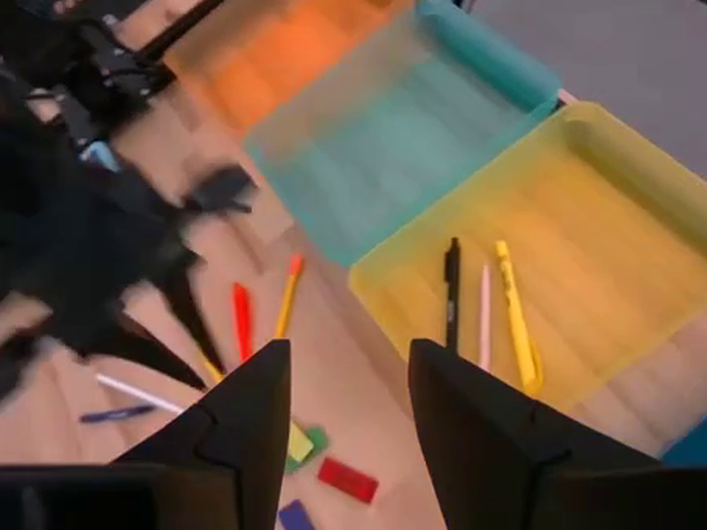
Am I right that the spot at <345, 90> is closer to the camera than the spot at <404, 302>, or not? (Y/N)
N
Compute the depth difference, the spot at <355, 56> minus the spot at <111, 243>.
Along the optical axis, the spot at <355, 56> lies beyond the spot at <111, 243> by 33.1 centimetres.
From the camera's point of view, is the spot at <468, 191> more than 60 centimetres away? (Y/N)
N
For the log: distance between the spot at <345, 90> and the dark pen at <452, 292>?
The segment joining the spot at <345, 90> and the dark pen at <452, 292> has a length of 26.2 centimetres.
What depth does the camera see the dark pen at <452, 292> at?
Along the camera's viewing axis, the dark pen at <452, 292> is 46.0 centimetres out.
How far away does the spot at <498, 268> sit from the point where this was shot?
The spot at <498, 268> appears at a camera distance of 46.7 centimetres.
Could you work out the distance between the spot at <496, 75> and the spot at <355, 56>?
As the crow flies, the spot at <496, 75> to the spot at <355, 56> is 14.9 centimetres.
